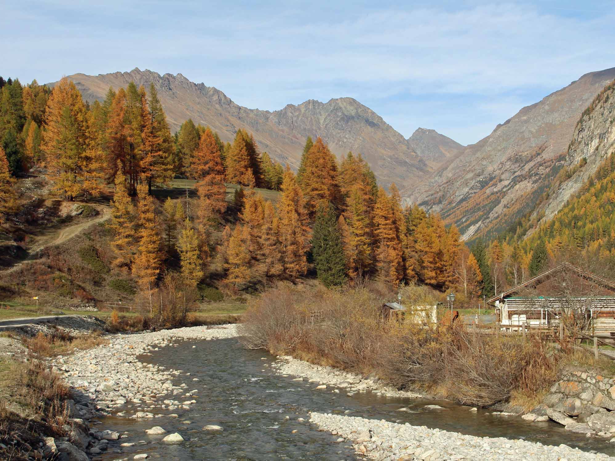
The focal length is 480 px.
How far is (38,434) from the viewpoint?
41.2ft

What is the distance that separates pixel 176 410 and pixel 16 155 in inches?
2615

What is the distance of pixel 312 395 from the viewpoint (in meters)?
22.8

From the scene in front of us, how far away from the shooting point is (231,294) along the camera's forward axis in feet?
217

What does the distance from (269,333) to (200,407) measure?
650 inches

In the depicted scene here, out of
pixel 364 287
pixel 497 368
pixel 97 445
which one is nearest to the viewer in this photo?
pixel 97 445

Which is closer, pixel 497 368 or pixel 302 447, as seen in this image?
pixel 302 447

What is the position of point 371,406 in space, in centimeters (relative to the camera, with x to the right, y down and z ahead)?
(279, 768, 2086)

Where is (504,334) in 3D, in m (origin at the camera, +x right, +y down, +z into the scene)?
(8.99, 4.74, 21.65)

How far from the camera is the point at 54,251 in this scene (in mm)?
57219

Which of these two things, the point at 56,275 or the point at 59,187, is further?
the point at 59,187

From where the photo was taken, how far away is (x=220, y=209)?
78579mm

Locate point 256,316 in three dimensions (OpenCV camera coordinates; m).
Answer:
(-3.99, 6.81, 38.13)

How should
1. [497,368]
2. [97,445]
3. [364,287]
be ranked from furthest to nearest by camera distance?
[364,287] → [497,368] → [97,445]

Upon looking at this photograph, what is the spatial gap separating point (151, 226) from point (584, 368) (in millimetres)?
52508

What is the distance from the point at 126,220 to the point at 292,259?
23112mm

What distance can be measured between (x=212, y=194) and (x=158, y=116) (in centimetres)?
1443

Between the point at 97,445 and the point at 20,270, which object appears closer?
the point at 97,445

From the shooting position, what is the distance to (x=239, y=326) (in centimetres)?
4097

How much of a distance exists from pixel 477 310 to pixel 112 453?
63.6 metres

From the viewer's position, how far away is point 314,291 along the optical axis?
51250 mm

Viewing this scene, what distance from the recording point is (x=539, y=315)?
37840mm

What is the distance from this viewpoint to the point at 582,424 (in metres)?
17.0
